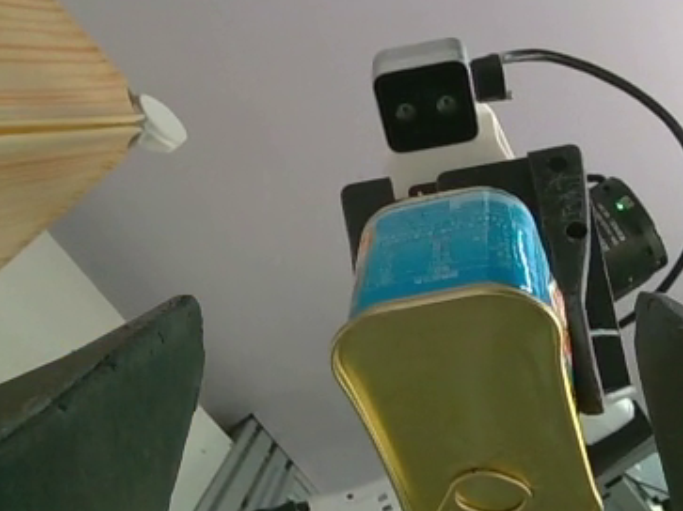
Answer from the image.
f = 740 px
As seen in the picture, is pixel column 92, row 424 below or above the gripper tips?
Below
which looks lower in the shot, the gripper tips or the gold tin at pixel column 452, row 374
The gold tin at pixel column 452, row 374
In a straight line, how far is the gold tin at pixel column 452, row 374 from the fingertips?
Roughly 1.2 inches
